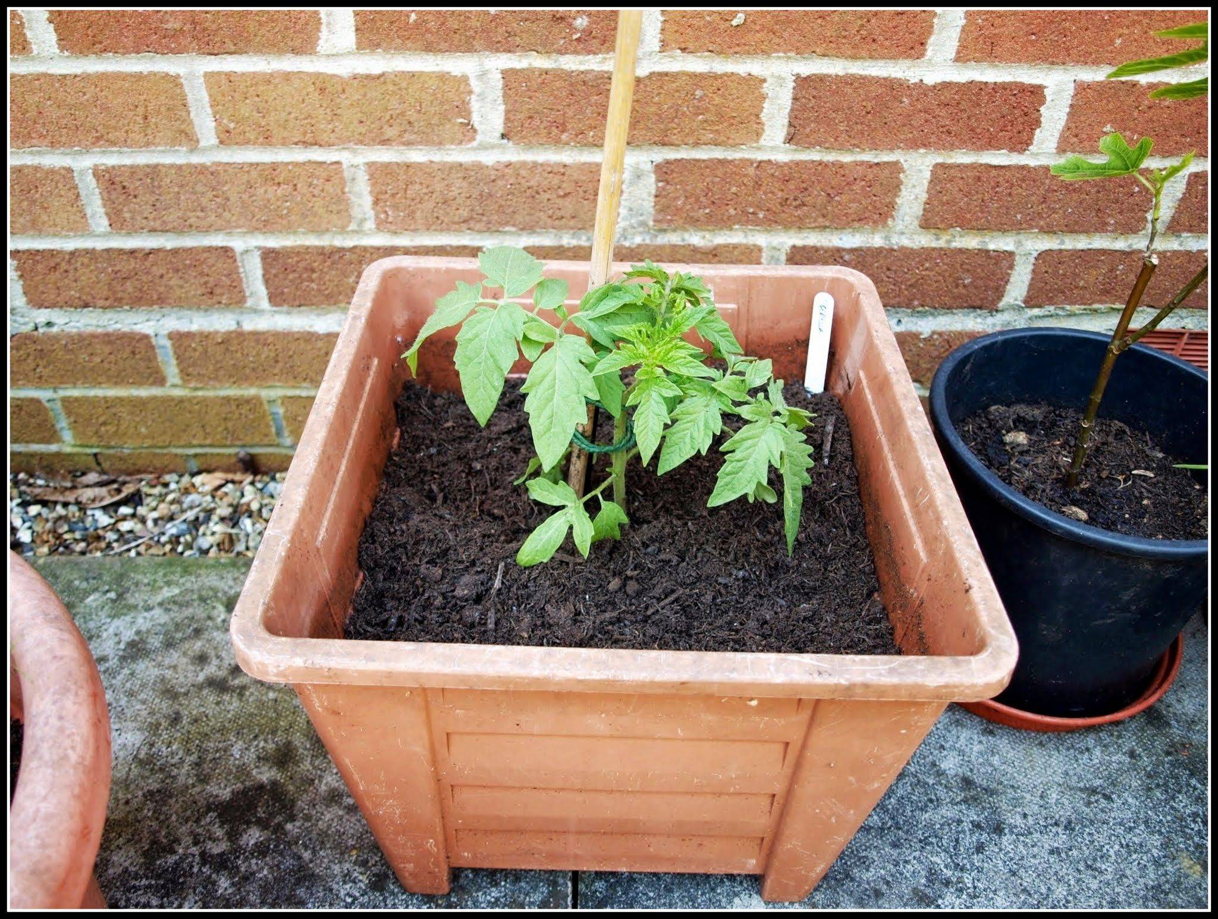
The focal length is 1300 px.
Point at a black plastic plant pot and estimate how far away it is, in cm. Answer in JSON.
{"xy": [1058, 556], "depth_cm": 91.4}
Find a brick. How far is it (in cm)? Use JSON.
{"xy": [187, 32], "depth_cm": 97.0}
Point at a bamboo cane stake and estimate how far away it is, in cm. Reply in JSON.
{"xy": [611, 189], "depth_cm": 80.2}
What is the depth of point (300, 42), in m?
0.973
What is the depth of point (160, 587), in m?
1.141
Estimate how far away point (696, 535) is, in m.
0.903
